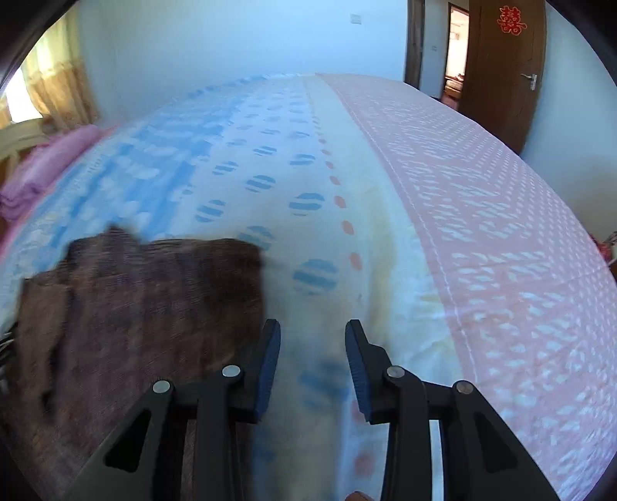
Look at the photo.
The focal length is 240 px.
For this image, determine the depth of the sweater at pixel (142, 301). In centimeters, please. Roughly is fine. Return JSON. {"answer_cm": 14}
Checking: how far is pixel (339, 388) from my camera right now in centimeters? Roughly is fine. Return JSON. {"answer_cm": 11}
need distance pixel (335, 391) to the sweater at pixel (142, 301)
In centimeters, please. Roughly is fine. Return JSON. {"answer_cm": 14}
Say whether pixel (356, 221) is located less than 10 centimeters from the camera that shot this. Return JSON. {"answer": false}
Give the depth of pixel (130, 261) relative to the camera. In centimeters, please. Roughly is fine. Return JSON. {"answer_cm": 16}
Pixel (130, 367) is how far from the camera in centimeters? Roughly is fine. Return JSON. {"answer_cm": 11}
Verify: pixel (447, 354) has smaller depth from the camera than pixel (184, 258). Return JSON. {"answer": true}
How far is pixel (335, 391) from where the picture was taken in centimeters? Roughly is fine. Return JSON. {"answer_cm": 11}
